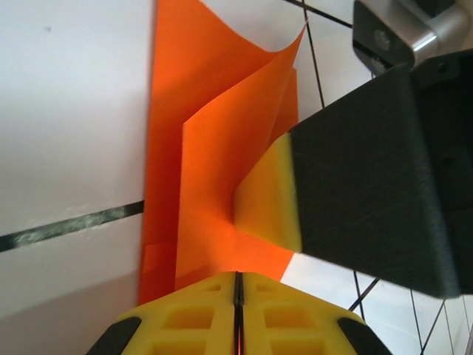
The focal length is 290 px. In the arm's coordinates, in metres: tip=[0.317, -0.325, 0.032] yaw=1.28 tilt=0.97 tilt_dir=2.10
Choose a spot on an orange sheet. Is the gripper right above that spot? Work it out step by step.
Orange sheet: at (217, 83)
Spot straight below the gripper: (201, 279)
Offset right in the picture ~ 0.008 m
Offset up in the picture ~ 0.082 m
Picture right, in the arm's axes = (cos(yaw), sin(yaw)) = (cos(1.28), sin(1.28)) = (0.287, 0.958)
Picture up, in the arm's axes = (-sin(yaw), cos(yaw)) = (-0.958, 0.287)
Move = offset right * picture right + offset up * picture up = 0.008 * (0.287, 0.958) + 0.082 * (-0.958, 0.287) = (-0.076, 0.031) m
Goal = tip + move = (0.317, -0.325) + (-0.076, 0.031) = (0.241, -0.294) m
Length of the move = sqrt((-0.076)**2 + 0.031**2) = 0.082 m
Lined up (within 0.02 m)? 0.082 >= 0.02, so no
